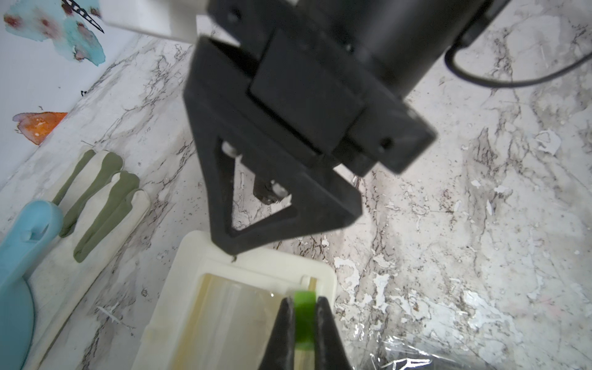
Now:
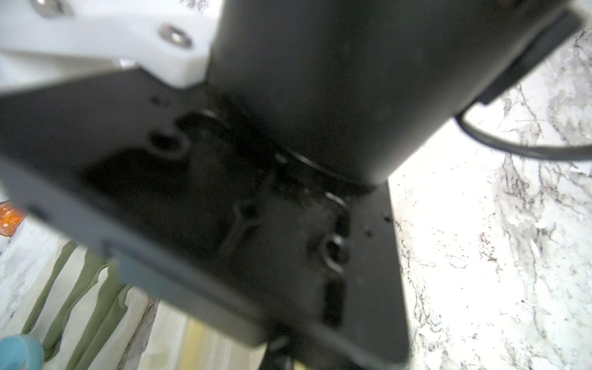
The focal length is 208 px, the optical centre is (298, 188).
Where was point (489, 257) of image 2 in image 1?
[447, 209]
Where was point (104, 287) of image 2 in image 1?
[116, 187]
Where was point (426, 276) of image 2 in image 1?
[389, 217]
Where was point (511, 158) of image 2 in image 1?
[487, 132]
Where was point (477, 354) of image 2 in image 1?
[419, 282]
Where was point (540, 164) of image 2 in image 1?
[512, 140]
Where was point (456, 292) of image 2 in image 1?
[412, 233]
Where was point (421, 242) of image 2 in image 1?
[391, 190]
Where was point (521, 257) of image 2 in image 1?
[475, 213]
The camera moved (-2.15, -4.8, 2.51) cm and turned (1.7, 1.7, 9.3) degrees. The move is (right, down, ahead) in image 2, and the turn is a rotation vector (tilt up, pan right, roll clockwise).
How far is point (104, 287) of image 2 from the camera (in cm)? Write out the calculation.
Match in image 1: (116, 187)
Lens distortion: small, but non-square pixels can throw off triangulation
Estimated depth ≈ 18.9 cm
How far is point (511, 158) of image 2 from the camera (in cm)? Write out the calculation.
Match in image 1: (487, 132)
Lens distortion: small
Without the rotation = (487, 132) rotated by (-1.7, -1.7, -9.3) degrees = (464, 112)
Parallax in x = 464 - 511 = -47 px
Pixels from centre = 464 - 298 = 166 px
Depth = (focal length * move right - pixels from centre * move ahead) / parallax = (208 * (-2.15) - 166 * 2.51) / (-47) = (-447.2 - 416.66) / (-47) = -863.86 / (-47) = 18.4 cm
